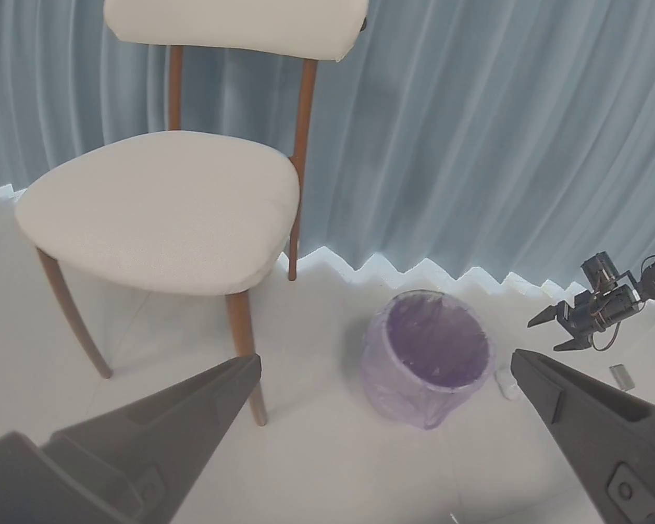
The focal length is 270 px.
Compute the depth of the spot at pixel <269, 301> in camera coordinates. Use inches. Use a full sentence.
The distance between the lens and the spot at pixel <269, 301> is 30.2in.
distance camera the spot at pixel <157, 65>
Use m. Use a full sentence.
From the viewpoint of this photo, the spot at pixel <157, 65> is 0.506m away.
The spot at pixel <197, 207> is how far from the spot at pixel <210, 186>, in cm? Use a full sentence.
In the real scene, the spot at pixel <210, 186> and the spot at pixel <197, 207> are separated by 5.2cm, point to point.
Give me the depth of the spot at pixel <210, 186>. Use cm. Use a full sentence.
The estimated depth of the spot at pixel <210, 186> from the camera is 34.6cm.
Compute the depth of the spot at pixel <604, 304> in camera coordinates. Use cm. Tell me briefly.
The spot at pixel <604, 304> sits 27.9cm from the camera.
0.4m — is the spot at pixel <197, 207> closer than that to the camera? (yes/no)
Yes
